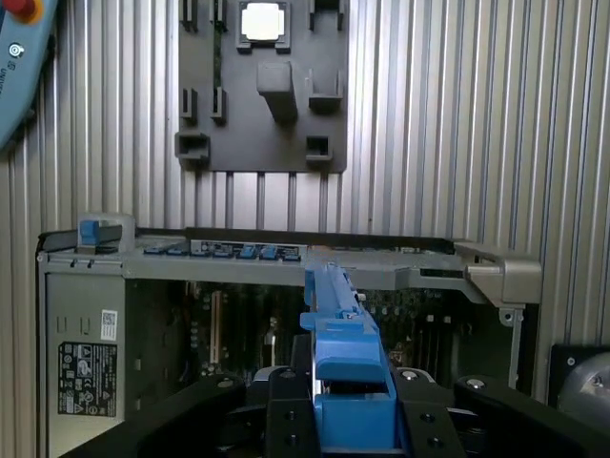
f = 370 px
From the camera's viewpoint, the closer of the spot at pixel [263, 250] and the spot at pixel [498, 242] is the spot at pixel [263, 250].
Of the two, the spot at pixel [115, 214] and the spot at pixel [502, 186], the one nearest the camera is the spot at pixel [115, 214].
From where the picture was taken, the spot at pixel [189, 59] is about 0.452 metres away.
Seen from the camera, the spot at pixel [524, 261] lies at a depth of 0.303 metres.
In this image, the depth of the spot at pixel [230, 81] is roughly 0.452 metres.
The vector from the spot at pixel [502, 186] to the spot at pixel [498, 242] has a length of 0.070 metres.
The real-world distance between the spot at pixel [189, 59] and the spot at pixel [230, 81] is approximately 0.057 metres.
